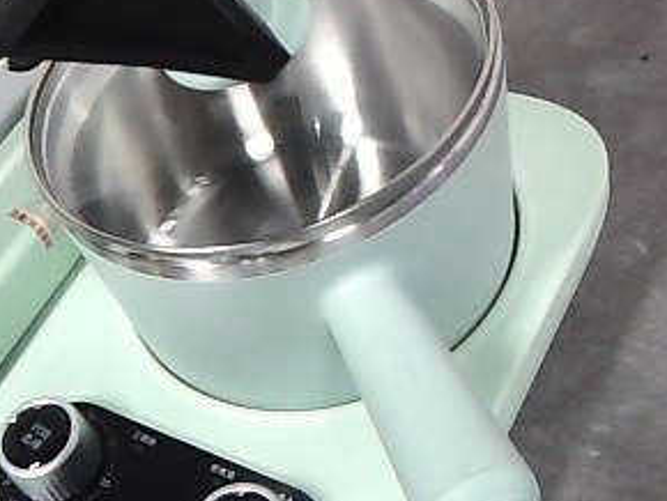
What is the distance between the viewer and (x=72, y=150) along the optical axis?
0.35 m

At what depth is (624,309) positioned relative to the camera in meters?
0.42

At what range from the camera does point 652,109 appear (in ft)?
1.59

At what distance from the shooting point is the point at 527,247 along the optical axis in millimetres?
384

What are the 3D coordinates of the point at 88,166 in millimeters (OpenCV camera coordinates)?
(-84, -29, 349)

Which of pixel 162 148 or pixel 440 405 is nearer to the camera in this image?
pixel 440 405

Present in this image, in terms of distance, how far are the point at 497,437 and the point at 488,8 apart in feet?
0.41

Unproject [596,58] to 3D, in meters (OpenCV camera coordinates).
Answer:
(0.122, -0.090, 0.513)

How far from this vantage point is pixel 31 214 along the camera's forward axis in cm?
40.6

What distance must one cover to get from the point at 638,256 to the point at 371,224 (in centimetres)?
18.2

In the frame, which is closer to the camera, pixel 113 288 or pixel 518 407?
pixel 113 288

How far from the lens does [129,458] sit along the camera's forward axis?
1.183ft

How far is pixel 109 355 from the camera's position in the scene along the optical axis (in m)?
0.39

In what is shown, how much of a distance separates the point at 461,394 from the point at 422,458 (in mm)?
21

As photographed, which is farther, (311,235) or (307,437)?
(307,437)

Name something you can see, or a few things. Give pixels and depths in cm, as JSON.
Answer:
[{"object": "steamer", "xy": [362, 302], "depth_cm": 30.2}]

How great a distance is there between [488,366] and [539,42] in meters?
0.23

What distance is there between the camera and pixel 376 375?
287 mm
